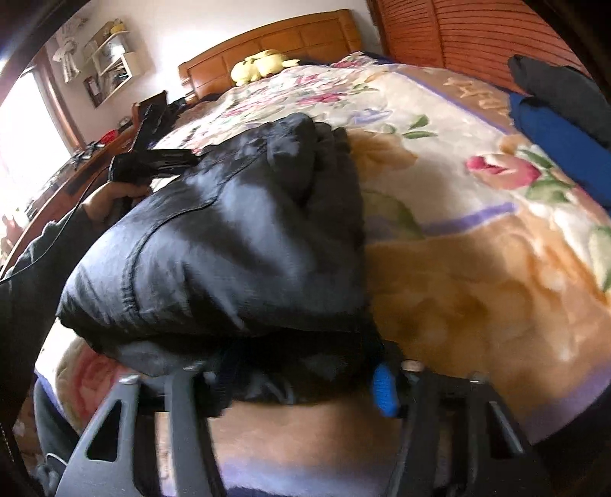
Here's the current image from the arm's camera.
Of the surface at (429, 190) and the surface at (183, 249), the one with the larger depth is the surface at (429, 190).
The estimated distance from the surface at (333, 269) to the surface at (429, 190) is 17 cm.
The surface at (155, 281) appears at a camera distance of 9 cm.
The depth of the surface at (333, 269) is 8 cm.
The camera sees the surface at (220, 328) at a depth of 9 cm.
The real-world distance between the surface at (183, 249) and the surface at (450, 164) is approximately 26 cm.
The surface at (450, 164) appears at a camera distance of 21 cm.
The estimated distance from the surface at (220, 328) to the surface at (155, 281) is 4 cm.
